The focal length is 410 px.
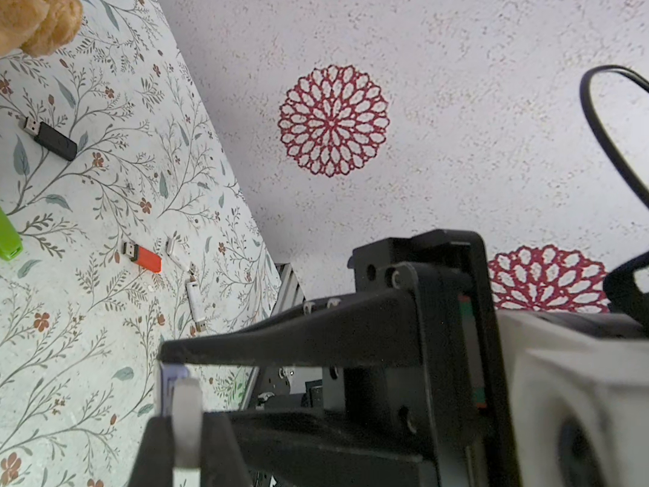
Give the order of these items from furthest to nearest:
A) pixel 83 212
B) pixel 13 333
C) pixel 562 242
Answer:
pixel 562 242, pixel 83 212, pixel 13 333

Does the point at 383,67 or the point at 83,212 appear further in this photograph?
the point at 383,67

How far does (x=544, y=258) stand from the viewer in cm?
79.3

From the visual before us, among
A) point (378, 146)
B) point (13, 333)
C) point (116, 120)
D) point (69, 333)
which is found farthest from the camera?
point (378, 146)

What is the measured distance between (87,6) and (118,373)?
1.266 ft

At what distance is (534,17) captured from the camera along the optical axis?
0.638 metres

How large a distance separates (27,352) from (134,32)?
416mm

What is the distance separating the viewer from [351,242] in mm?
808

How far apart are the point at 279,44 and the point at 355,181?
0.842 ft

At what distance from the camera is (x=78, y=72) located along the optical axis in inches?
14.36

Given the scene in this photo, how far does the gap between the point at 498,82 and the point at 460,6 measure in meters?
0.117

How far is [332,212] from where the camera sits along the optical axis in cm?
78.3

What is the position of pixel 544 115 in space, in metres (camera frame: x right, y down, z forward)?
(0.299, -0.177, 0.695)

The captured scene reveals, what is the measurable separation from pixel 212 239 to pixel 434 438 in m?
0.455

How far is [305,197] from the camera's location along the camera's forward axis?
773 millimetres

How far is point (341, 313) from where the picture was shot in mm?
140

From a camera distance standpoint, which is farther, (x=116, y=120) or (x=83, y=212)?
(x=116, y=120)

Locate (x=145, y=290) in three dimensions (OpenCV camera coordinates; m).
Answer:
(-0.181, 0.047, 0.391)

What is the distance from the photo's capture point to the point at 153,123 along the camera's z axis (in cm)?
47.8

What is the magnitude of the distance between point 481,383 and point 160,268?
34.8 cm

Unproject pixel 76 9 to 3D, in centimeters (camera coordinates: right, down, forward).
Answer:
(-18.8, -17.1, 26.5)

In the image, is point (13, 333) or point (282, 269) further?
point (282, 269)

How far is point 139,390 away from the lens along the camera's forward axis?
13.81 inches
